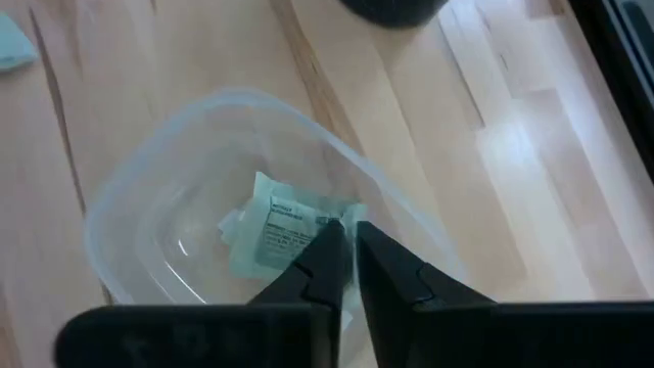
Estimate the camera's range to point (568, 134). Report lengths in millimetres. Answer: 235 millimetres
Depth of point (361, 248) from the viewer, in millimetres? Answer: 94 millimetres
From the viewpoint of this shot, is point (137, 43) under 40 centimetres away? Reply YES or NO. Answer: YES
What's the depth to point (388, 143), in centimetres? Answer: 19.6 centimetres
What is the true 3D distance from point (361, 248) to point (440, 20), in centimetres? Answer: 19.7 centimetres
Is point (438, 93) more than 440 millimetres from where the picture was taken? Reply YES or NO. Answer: NO
